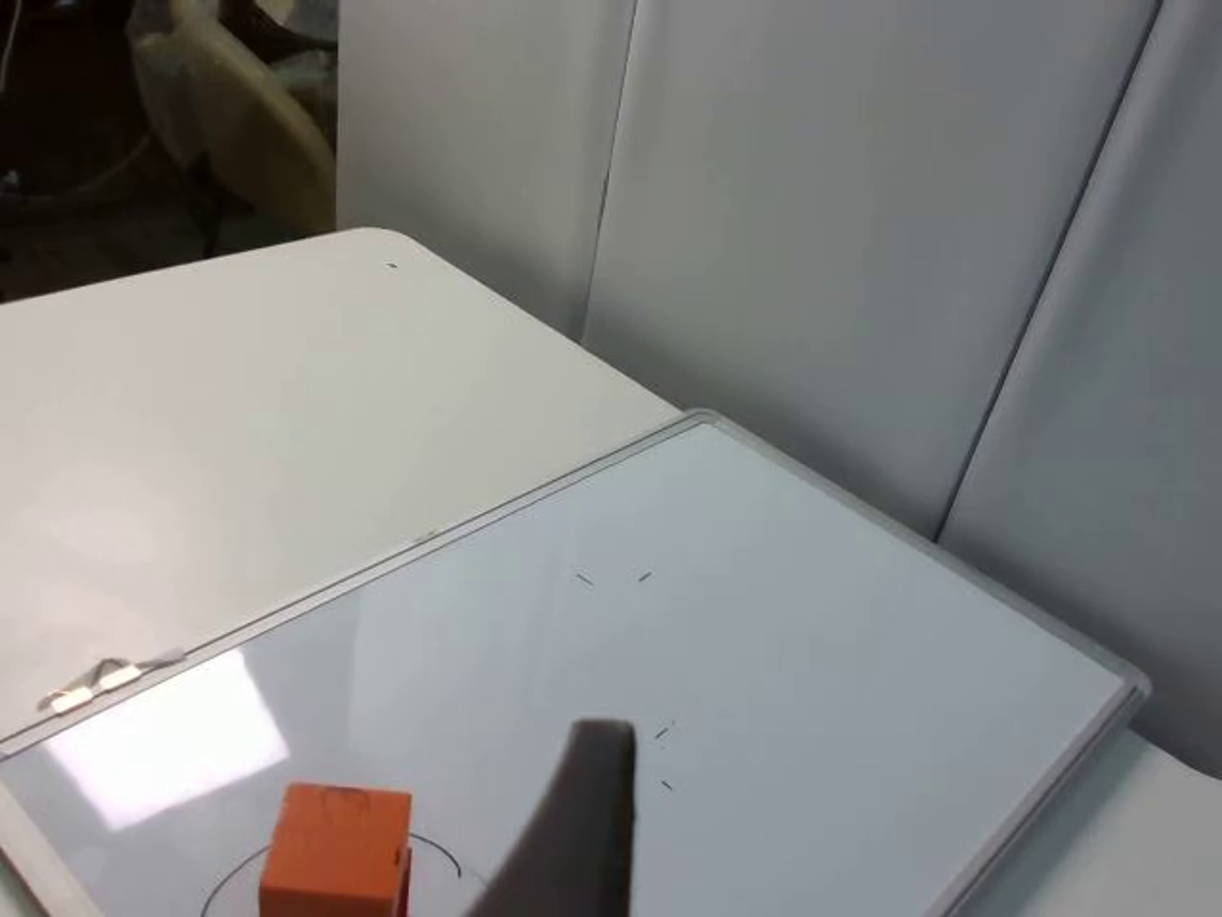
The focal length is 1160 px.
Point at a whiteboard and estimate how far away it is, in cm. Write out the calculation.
Pixel: (854, 717)
Opposite edges: (193, 665), (1123, 665)
Size in pixels = 1123 - 193 = 930 px
Actual size ~ 59.5 cm
Depth = focal length * actual size / size in pixels = 1160 * 59.5 / 930 = 74.2 cm
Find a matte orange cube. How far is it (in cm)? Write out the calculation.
Pixel: (340, 854)
Opposite edges: (272, 849), (410, 853)
Size in pixels = sqrt((410 - 272)**2 + (853 - 849)**2) = 138 px
Actual size ~ 5.2 cm
Depth = focal length * actual size / size in pixels = 1160 * 5.2 / 138 = 43.7 cm
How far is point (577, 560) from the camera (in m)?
0.784
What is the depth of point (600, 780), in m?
0.100
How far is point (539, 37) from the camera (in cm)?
102.5
